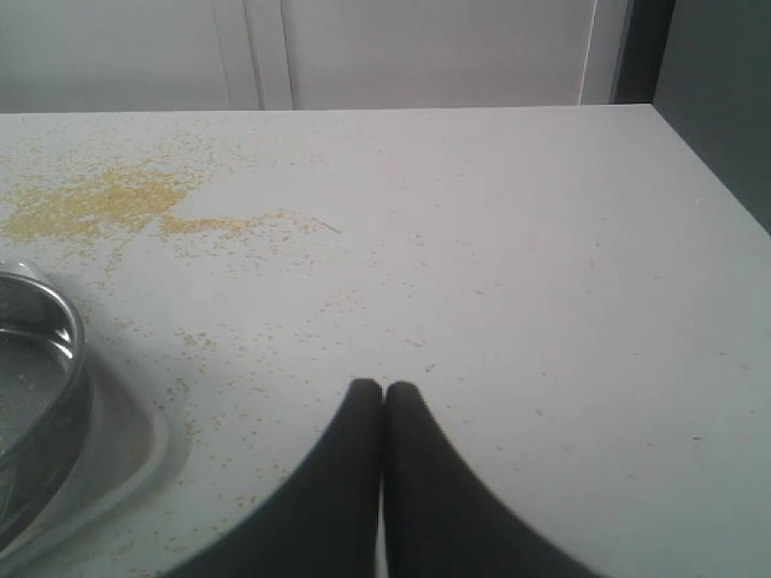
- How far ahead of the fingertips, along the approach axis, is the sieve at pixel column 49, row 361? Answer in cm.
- 21.8 centimetres
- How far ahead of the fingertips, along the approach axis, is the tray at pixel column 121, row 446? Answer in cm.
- 16.2 centimetres
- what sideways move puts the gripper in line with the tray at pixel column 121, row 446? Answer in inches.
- 5.4 inches left
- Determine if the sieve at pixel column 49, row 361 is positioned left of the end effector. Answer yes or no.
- yes
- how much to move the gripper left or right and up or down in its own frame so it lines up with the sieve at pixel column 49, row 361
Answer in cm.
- 19.8 centimetres left and 10.9 centimetres down
